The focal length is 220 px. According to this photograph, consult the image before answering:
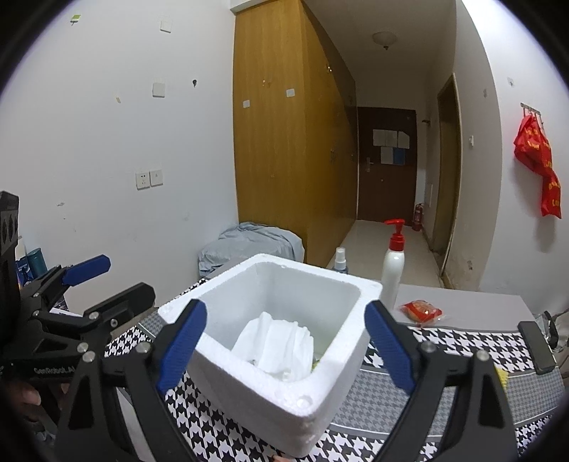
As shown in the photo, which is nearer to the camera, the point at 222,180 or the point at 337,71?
the point at 222,180

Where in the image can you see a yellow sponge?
(501, 373)

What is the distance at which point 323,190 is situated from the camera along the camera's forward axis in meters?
1.775

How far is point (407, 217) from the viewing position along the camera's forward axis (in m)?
3.355

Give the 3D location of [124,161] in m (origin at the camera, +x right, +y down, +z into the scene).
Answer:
(-0.795, -0.401, 0.807)

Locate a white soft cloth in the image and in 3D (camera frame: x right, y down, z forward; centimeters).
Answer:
[277, 348], at (-0.7, 10.7, 20.0)

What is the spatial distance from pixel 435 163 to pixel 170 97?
2.982m

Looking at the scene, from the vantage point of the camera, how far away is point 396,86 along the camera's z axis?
2.620m

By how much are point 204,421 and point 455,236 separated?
7.085 feet

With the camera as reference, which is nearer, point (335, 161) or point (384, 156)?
point (335, 161)

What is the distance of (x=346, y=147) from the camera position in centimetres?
250.9

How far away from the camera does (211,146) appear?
133.3 cm

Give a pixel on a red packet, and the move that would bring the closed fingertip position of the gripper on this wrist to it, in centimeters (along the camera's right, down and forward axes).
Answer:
(421, 309), offset (27.5, 10.0, 23.3)

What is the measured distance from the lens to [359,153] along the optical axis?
337.9 cm

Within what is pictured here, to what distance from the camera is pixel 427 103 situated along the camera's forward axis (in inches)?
90.76

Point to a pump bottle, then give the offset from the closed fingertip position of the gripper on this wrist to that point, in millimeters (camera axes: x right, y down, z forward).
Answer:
[393,263], offset (182, 0, 205)

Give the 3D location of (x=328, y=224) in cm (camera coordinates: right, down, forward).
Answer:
(41.8, -17.2, 205.2)

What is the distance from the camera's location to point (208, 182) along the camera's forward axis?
4.534 ft

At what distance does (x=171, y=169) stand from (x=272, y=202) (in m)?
0.743

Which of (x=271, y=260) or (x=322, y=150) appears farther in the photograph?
(x=322, y=150)

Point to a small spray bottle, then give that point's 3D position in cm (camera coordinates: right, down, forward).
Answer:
(340, 259), at (10.6, 3.4, 41.0)

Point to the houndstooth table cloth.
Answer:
(462,345)

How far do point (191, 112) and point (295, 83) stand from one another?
70.3 centimetres
